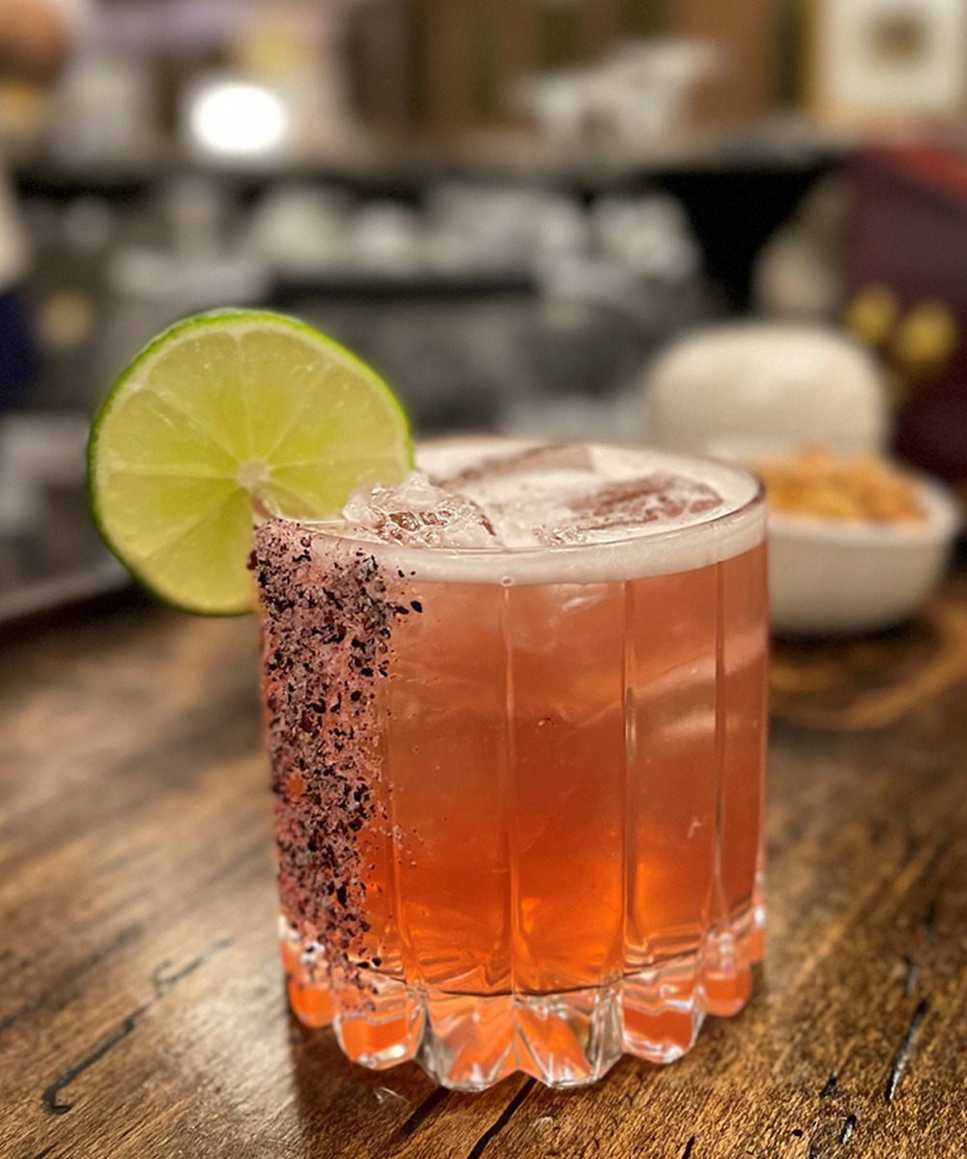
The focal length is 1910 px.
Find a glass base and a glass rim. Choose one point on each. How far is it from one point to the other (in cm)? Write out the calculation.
Glass base: at (537, 1020), depth: about 32.5 cm
Glass rim: at (571, 551), depth: about 31.2 cm
Difference across the image: about 8.0 cm
Depth difference = 32.5 - 31.2 = 1.3 cm
Total distance = sqrt(difference across the image^2 + depth difference^2) = sqrt(8.0^2 + 1.3^2) = 8.1 cm
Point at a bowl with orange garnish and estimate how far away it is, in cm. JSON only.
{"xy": [852, 540], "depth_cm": 53.8}
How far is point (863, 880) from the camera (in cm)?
39.3
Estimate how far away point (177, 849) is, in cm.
40.6
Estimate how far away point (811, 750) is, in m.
0.47
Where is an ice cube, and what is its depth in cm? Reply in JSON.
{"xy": [420, 516], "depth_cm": 32.0}
